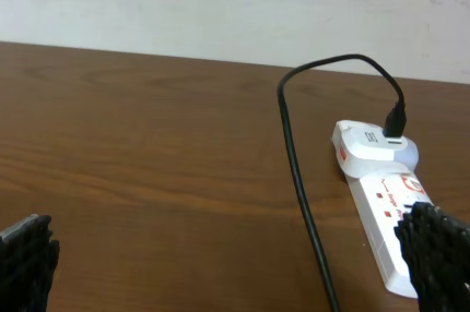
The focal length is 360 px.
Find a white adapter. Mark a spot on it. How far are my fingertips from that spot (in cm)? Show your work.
Where the fingertips would meet: at (215, 244), depth ≈ 9.5 cm
White adapter: at (378, 158), depth ≈ 32.4 cm
Forward = object depth - fingertip depth = 32.4 - 9.5 = 22.9 cm
Right of the fingertips ≈ 14.9 cm
Down from the fingertips ≈ 0.6 cm
Distance = √(forward² + right² + down²) = √(22.9² + 14.9² + 0.6²) = 27.3 cm
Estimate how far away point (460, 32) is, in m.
0.565
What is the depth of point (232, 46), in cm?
60.7
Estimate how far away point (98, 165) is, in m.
0.367
